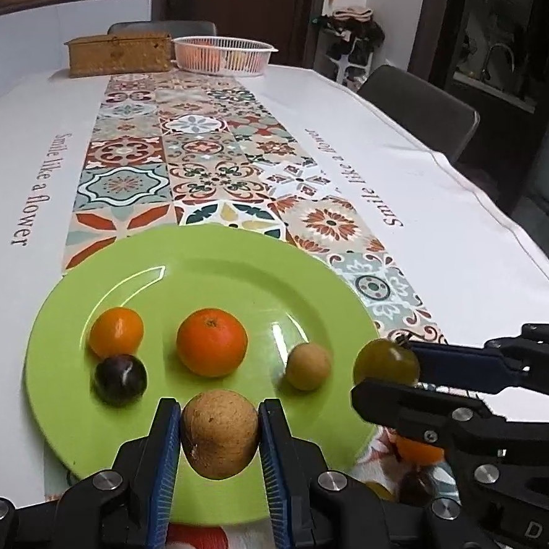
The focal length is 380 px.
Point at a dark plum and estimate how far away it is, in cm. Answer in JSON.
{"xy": [120, 379], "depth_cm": 19.2}
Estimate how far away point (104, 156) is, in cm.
42.5
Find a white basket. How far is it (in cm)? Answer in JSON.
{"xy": [223, 55], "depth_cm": 72.9}
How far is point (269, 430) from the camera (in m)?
0.102
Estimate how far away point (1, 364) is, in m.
0.218
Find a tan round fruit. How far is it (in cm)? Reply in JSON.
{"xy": [220, 433], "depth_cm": 10.4}
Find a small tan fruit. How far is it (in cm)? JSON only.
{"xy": [307, 365], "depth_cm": 20.5}
